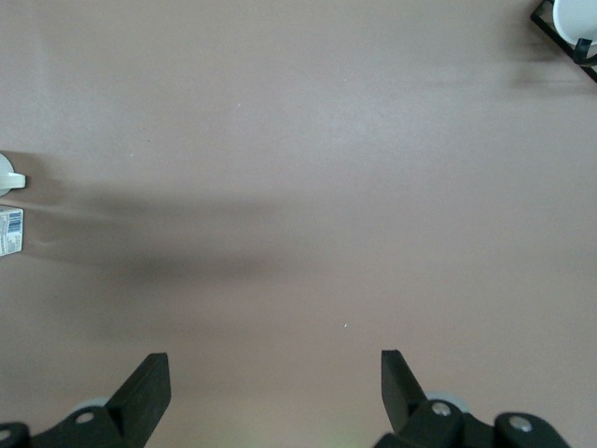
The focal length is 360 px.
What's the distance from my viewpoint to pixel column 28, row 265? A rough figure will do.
60 centimetres.
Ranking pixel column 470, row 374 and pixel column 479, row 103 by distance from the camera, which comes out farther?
Pixel column 470, row 374.
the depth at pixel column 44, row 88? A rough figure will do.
54 centimetres.
